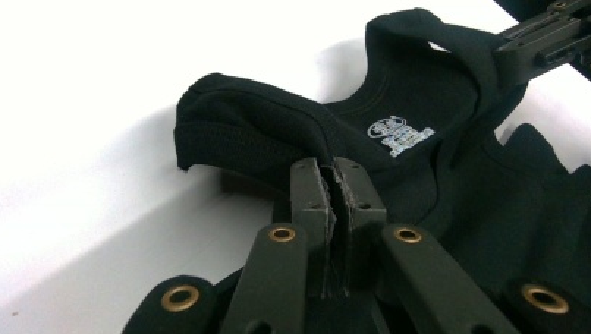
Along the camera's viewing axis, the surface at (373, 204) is 8.1 centimetres out.
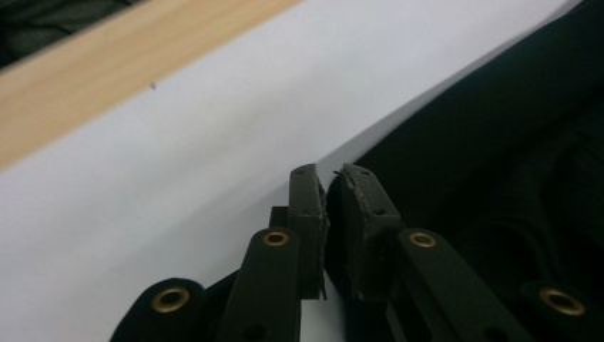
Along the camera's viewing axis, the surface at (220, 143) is 17.9 centimetres out.
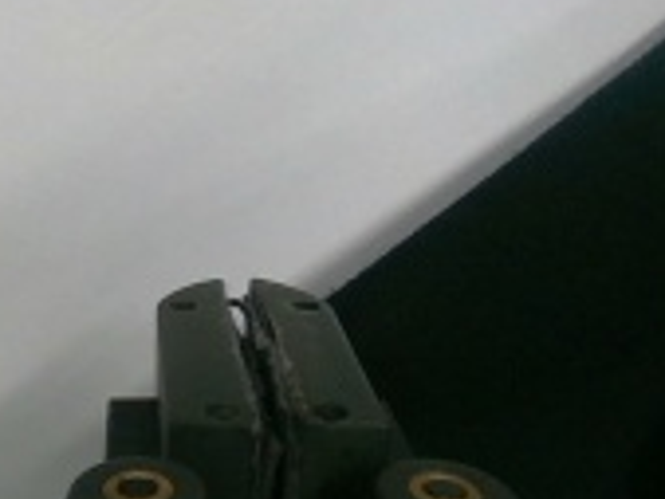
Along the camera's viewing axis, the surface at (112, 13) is 17.9 centimetres out.
